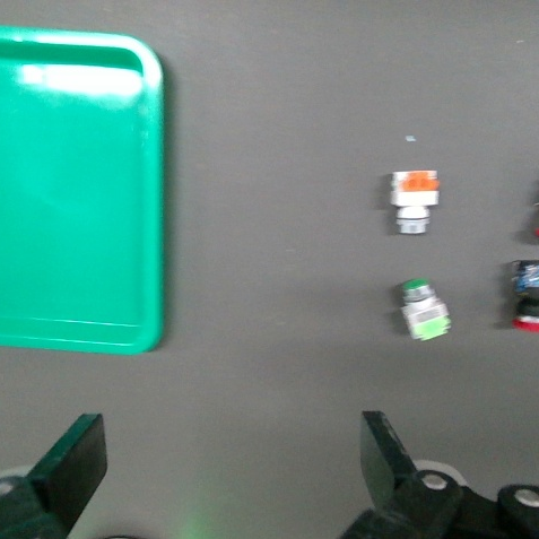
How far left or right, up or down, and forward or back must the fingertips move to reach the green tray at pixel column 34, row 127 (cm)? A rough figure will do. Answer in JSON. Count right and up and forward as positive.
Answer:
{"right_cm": -23, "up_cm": 19, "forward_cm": 32}
